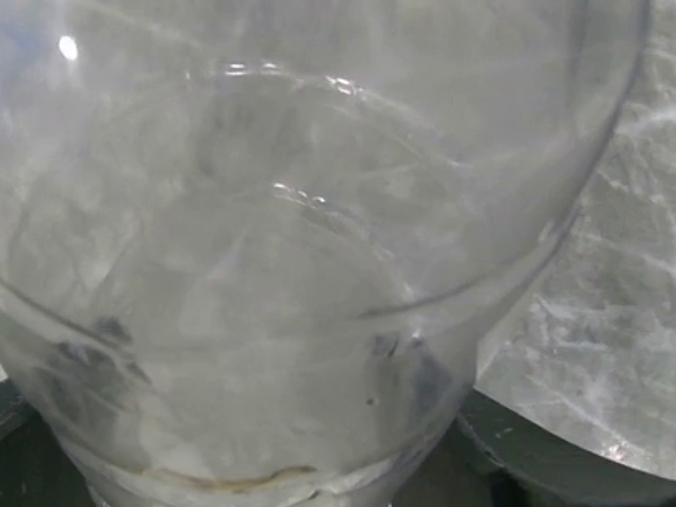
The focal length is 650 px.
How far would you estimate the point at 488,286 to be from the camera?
28.3 centimetres

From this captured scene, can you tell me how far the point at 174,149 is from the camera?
0.307m

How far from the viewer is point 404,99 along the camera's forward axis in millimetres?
302

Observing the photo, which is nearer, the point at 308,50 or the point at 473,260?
the point at 473,260

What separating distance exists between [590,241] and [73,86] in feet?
0.827

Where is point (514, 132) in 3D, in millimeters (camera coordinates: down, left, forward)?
(-53, -78, 296)

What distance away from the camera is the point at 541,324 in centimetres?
27.2

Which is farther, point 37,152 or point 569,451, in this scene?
point 37,152

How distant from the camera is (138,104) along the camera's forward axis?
0.312 meters

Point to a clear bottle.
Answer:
(266, 283)

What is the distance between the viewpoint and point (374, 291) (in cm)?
28.2

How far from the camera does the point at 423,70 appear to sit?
0.303 metres

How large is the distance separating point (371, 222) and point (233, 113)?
84mm

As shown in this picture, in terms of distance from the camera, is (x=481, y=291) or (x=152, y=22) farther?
(x=152, y=22)

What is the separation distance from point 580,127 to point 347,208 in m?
0.107

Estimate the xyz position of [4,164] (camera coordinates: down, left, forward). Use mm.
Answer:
(-46, 170, 316)

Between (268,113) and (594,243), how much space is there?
154mm

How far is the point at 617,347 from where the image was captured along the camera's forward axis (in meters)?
0.266
